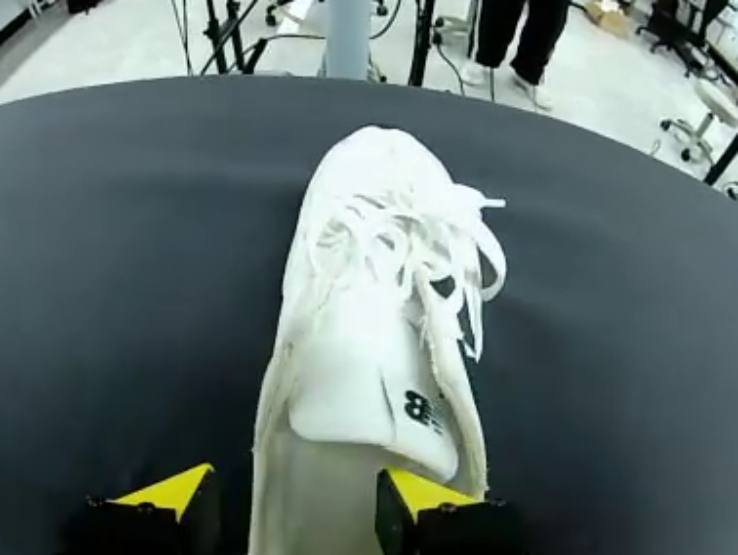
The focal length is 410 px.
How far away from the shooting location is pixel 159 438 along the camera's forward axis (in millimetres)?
188

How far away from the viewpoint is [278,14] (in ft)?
6.404

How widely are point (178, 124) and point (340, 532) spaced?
33.2cm

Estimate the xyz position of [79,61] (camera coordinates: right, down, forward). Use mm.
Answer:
(-1604, -1332, 1726)

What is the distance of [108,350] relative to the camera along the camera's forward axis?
0.685 feet

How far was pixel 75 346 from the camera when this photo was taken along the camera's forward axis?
0.207 meters

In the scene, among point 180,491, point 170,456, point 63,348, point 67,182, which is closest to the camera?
point 180,491

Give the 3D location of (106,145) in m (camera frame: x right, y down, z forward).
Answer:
(-0.224, -0.123, 0.296)

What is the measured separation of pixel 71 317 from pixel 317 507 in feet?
0.693

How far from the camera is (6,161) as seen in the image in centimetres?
28.6

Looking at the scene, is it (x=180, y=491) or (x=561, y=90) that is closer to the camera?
(x=180, y=491)

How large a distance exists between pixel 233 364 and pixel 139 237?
11.8 centimetres

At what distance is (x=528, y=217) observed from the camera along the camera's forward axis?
0.956 feet

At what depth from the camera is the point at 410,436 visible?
118mm

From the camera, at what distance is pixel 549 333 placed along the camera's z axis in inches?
9.66

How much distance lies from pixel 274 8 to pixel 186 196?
2267 millimetres

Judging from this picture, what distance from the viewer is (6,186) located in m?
0.270

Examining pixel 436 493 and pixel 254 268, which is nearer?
pixel 436 493

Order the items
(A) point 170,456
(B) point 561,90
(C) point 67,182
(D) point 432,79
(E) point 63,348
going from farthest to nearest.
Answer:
(B) point 561,90
(D) point 432,79
(C) point 67,182
(E) point 63,348
(A) point 170,456

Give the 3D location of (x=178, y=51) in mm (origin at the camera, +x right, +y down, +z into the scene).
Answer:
(-918, -1198, 1736)

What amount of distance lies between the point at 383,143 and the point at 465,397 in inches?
5.47

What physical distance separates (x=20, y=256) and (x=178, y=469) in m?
0.215

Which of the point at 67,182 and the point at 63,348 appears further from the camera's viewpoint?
the point at 67,182
